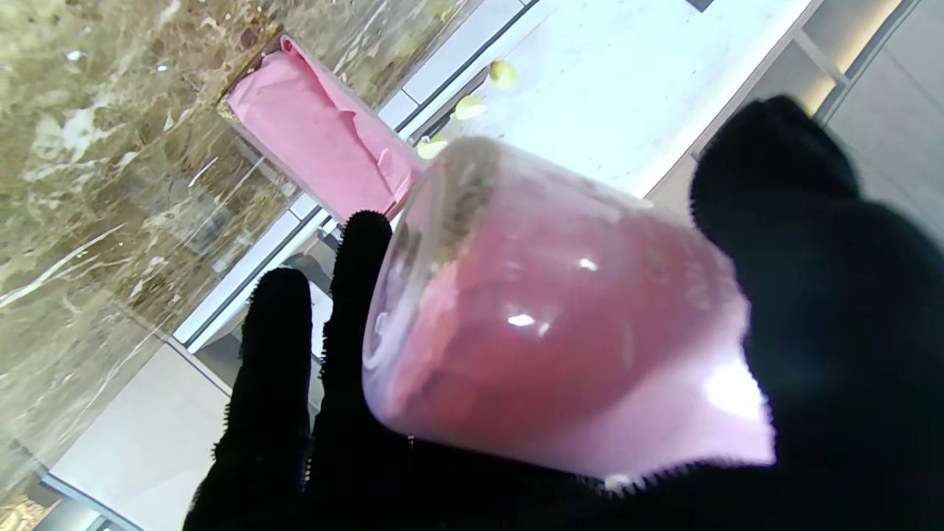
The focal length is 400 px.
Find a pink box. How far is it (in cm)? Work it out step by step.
Pixel: (324, 150)
Edges: (252, 72), (395, 203)
Apparent size = sqrt((395 - 252)^2 + (203 - 72)^2) = 194 px
True size ≈ 10.1 cm
Depth = focal length * true size / apparent size = 400 * 10.1 / 194 = 20.8 cm
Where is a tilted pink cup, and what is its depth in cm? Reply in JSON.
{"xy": [546, 325], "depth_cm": 6.9}
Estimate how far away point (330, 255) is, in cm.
57.3
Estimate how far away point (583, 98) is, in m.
0.62
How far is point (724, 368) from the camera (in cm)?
7.8
